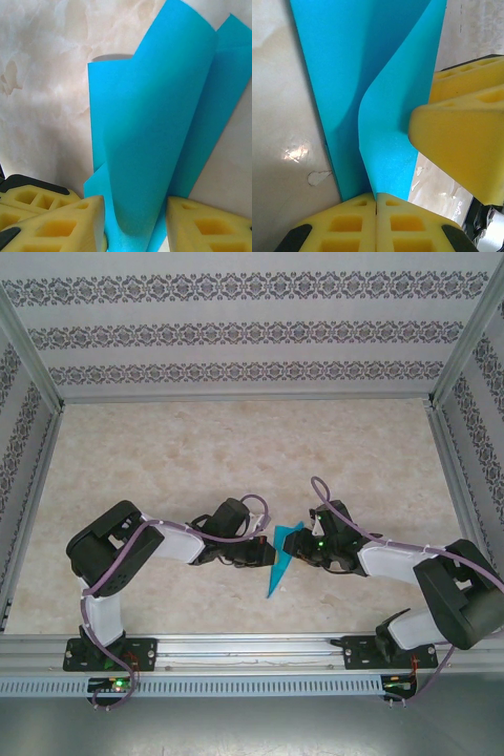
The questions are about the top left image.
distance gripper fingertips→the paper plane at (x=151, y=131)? About 4.2 cm straight-line.
